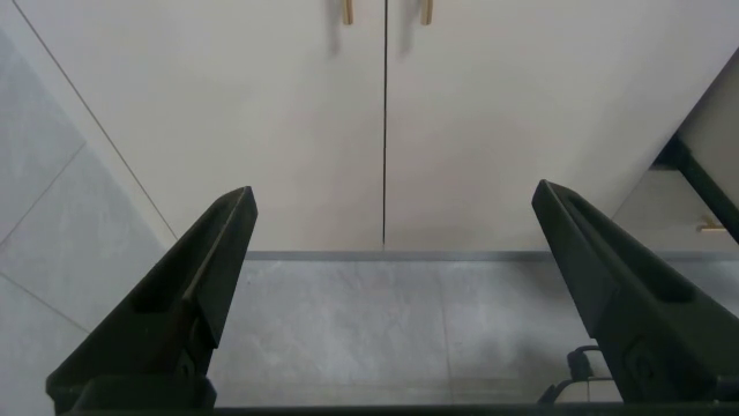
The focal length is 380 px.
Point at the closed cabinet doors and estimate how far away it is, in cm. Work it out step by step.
Location: (520, 116)
Edges: (388, 125), (678, 125)
Size in pixels = 678 - 388 = 290 px
True size ≈ 39.3 cm
Distance = focal length * true size / size in pixels = 380 * 39.3 / 290 = 51.5 cm
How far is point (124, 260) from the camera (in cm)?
58.7
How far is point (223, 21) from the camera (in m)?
0.392
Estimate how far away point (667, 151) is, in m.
0.548
